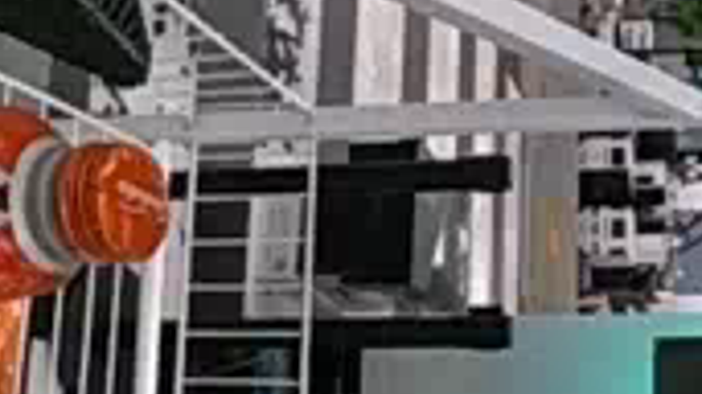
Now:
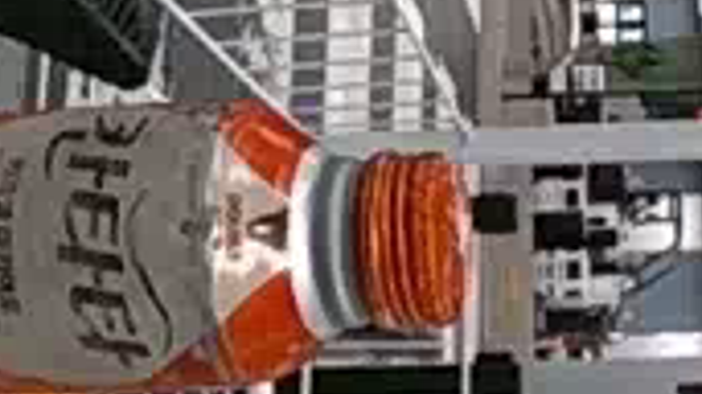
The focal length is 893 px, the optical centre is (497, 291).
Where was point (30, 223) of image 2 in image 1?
out of view
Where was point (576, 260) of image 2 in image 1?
[621, 218]
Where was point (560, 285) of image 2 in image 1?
[605, 243]
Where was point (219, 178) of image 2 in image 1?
out of view
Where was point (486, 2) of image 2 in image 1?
out of view
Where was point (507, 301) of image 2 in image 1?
[548, 259]
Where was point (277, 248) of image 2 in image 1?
out of view
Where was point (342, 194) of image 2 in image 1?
[48, 173]
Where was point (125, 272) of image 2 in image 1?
out of view
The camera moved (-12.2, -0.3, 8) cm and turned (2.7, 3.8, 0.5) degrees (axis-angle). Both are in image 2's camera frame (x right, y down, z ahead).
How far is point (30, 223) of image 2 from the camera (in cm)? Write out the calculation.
In image 1: out of view, so can't triangulate
Estimated depth: about 17.1 cm
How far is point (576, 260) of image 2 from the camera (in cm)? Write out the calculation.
In image 1: (621, 218)
Lens distortion: small
With the camera's turn undone = (621, 218) rotated by (-2.7, -3.8, -0.5) degrees = (560, 260)
Shift in x = 560 - 576 = -16 px
Pixels from centre = 560 - 497 = 63 px
Depth = (focal length * move right - pixels from centre * move ahead) / shift = (893 * (-12.2) - 63 * 8) / (-16) = (-10894.6 - 504) / (-16) = -11398.6 / (-16) = 712.4 cm
